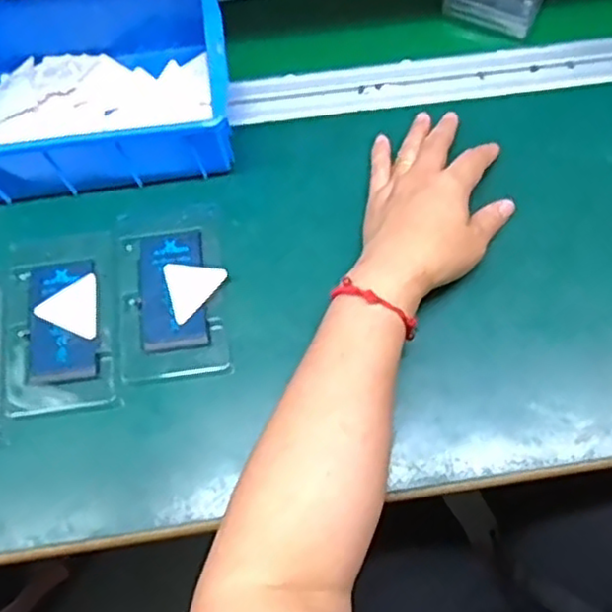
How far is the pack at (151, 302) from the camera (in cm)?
47.6
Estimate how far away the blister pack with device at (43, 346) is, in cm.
47.2
